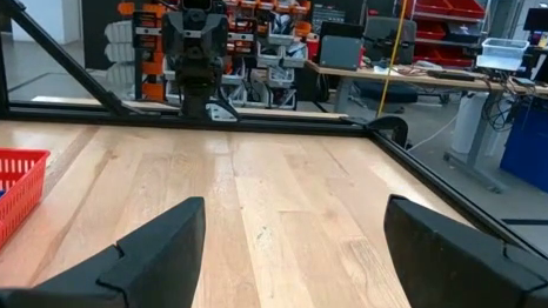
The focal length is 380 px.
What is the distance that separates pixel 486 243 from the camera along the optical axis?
2.99 inches

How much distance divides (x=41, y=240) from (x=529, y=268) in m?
0.41

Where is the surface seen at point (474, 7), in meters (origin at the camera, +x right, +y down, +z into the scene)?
(2.498, -1.829, 4.801)

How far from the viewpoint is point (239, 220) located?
44.8 cm

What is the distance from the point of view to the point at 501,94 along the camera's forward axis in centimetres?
276.2

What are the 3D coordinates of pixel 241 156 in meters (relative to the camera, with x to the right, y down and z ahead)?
(-0.054, 0.005, 0.632)

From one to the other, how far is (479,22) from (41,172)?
5.50m

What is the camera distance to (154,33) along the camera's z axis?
95.74 inches

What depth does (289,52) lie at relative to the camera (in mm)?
2345

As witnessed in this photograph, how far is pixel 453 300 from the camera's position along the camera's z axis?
0.08 meters

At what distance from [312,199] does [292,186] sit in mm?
41

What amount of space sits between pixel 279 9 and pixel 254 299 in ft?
7.06

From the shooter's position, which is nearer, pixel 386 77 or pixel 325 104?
pixel 386 77

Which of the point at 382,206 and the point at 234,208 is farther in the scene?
the point at 382,206

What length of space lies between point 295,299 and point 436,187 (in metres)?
0.35

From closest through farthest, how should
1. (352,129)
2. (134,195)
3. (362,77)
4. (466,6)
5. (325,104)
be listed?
(134,195) → (352,129) → (362,77) → (325,104) → (466,6)

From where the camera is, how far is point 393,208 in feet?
0.34

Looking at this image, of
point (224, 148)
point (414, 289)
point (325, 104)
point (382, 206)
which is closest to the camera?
point (414, 289)

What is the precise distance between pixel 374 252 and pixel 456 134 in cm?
324.6

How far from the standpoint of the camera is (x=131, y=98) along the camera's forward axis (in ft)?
8.56

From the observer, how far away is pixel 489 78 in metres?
2.65

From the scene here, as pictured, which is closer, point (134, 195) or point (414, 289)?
point (414, 289)

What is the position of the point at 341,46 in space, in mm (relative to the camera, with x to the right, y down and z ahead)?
(408, -654, 2320)
